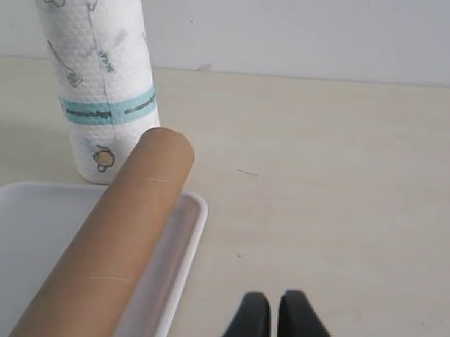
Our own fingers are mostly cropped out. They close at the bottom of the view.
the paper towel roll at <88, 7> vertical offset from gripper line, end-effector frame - Up 0.069 m.
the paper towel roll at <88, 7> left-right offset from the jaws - Left 0.139 m.
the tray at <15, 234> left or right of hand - Left.
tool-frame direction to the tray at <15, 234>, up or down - Down.
